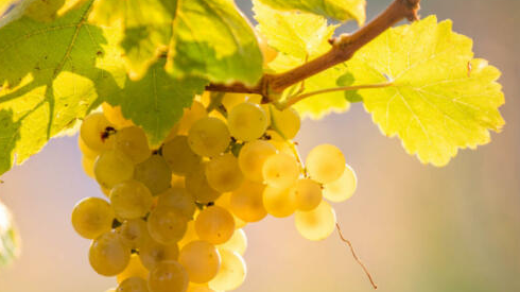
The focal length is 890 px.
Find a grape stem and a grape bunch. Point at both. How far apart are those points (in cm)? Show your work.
Grape stem: at (329, 90), depth ≈ 31.9 cm
Grape bunch: at (189, 252), depth ≈ 33.5 cm
Difference across the image ≈ 7.8 cm
Depth difference = 33.5 − 31.9 = 1.6 cm
Total distance = √(difference across the image² + depth difference²) = √(7.8² + 1.6²) = 8.0 cm
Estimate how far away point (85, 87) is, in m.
0.326
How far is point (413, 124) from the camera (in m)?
0.366
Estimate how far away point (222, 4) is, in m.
0.283
